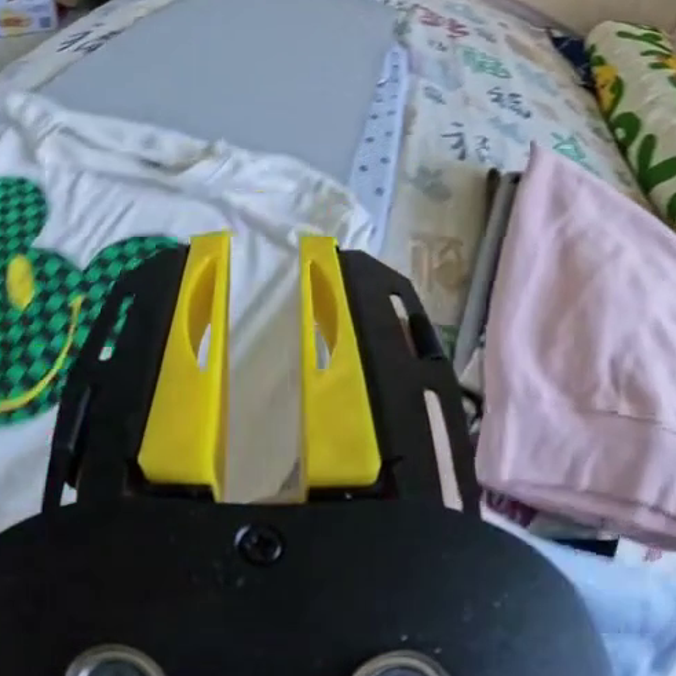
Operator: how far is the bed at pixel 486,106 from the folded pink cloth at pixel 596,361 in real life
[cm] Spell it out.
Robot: Seventy-two centimetres.
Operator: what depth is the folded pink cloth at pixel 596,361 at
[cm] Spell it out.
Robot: Forty-one centimetres.
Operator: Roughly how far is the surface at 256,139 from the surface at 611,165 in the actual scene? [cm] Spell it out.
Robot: One hundred seven centimetres.
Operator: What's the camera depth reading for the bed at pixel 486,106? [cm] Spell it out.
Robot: Eighty-two centimetres.
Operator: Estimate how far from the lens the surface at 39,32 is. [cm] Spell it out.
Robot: One hundred twenty-two centimetres.
